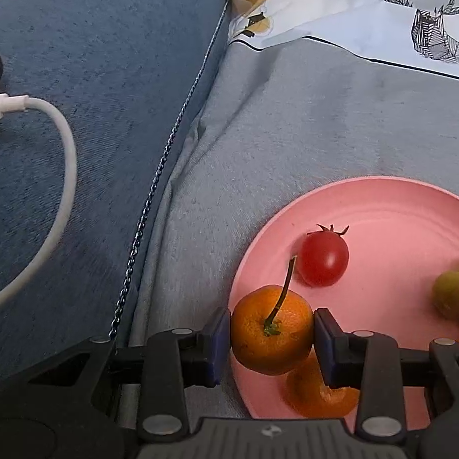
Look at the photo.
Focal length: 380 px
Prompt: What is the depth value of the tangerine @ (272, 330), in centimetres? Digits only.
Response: 13.8

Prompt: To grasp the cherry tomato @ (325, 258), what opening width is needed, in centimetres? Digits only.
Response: 3.2

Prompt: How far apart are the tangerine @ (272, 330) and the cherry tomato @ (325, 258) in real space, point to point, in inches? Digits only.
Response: 3.6

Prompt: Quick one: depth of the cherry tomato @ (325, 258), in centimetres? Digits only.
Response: 22.1

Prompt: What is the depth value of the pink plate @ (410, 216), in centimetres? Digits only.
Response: 25.0

